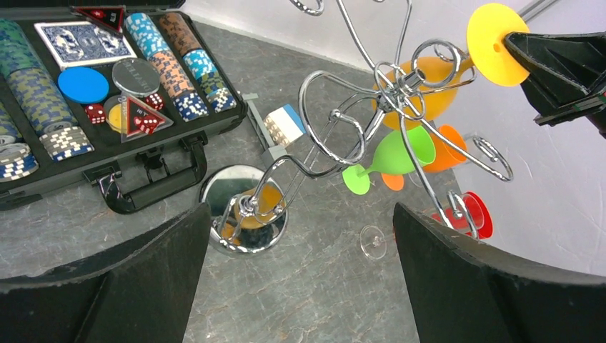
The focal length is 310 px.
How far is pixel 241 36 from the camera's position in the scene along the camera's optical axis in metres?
0.632

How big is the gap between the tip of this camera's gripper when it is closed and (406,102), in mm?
138

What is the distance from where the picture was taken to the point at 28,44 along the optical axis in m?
0.353

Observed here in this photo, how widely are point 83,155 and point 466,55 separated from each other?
0.406 meters

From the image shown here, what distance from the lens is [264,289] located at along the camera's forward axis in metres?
0.449

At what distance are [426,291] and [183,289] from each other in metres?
0.088

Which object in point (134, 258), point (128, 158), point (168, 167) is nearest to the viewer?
point (134, 258)

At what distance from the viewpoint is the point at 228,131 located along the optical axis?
1.671 ft

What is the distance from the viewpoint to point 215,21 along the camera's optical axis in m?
0.608

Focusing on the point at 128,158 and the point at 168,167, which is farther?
the point at 168,167

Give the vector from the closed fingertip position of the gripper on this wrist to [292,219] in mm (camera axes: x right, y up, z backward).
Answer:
(-24, -60, -376)

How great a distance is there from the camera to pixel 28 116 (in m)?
0.325

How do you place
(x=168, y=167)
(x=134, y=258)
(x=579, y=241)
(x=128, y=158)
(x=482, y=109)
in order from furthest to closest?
1. (x=482, y=109)
2. (x=579, y=241)
3. (x=168, y=167)
4. (x=128, y=158)
5. (x=134, y=258)

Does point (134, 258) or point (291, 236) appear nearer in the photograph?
point (134, 258)

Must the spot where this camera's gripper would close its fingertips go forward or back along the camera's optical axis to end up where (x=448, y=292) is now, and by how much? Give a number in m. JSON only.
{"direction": "back", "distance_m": 0.056}

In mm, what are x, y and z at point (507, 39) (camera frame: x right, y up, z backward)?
(174, 116, -268)

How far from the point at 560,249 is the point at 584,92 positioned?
633mm

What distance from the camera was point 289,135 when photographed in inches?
21.81

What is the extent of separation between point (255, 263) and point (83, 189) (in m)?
0.241

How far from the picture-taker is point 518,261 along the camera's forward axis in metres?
0.081

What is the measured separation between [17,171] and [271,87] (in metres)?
0.419

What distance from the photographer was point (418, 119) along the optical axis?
24.1cm

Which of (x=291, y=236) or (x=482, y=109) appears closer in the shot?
(x=291, y=236)

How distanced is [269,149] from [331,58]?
388 millimetres

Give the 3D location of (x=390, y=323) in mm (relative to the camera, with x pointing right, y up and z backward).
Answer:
(147, -269, -548)

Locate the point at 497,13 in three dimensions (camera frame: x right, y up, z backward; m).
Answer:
(0.167, 0.139, -0.269)

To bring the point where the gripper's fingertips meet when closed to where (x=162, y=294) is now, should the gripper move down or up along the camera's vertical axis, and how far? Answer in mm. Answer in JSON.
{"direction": "down", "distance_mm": 20}
